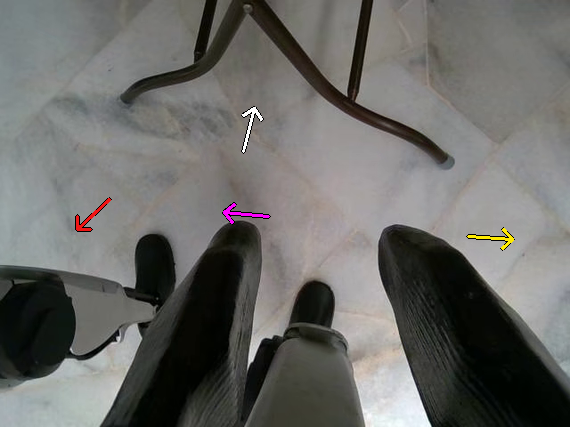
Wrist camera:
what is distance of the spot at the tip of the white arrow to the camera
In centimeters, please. Around 70.7 cm
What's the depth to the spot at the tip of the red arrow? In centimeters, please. Around 70.7 cm
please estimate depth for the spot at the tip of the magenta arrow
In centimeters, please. Around 68.8 cm
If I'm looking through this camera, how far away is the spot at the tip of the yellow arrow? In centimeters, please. Around 64.9 cm
